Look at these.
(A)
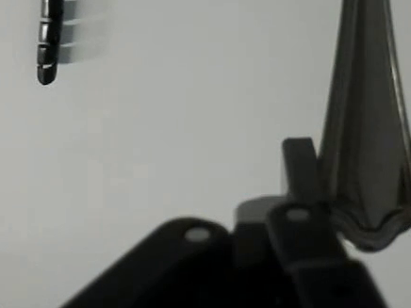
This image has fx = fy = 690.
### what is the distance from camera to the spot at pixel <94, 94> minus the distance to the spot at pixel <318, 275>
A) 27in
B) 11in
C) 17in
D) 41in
B)

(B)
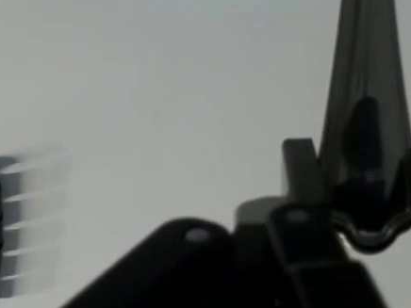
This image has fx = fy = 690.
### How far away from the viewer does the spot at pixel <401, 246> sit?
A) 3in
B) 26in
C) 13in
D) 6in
C)

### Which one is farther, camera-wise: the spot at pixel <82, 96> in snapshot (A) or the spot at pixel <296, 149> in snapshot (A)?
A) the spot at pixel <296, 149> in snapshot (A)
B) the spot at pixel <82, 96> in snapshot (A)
B)

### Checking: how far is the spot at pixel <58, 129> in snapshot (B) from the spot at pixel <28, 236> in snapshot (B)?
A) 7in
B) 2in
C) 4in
B)

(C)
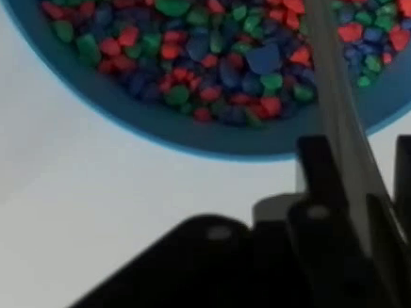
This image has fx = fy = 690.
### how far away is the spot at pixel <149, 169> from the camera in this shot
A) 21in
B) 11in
B)

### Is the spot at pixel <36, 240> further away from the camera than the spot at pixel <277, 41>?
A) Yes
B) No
A)

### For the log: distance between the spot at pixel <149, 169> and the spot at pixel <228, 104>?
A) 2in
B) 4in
A)

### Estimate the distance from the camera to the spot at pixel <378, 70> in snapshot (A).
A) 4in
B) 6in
B)

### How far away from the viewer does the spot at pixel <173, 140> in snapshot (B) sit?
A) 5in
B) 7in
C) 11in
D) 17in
C)

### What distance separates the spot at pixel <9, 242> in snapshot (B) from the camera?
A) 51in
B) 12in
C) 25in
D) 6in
B)

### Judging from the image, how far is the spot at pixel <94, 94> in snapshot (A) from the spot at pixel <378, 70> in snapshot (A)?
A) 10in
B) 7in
A)

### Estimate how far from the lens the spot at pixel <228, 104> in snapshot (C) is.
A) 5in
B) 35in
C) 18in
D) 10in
D)

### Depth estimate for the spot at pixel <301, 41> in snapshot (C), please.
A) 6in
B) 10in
B)

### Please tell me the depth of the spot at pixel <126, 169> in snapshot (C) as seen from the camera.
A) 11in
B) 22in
A)

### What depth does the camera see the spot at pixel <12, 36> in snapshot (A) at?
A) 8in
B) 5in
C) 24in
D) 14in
D)

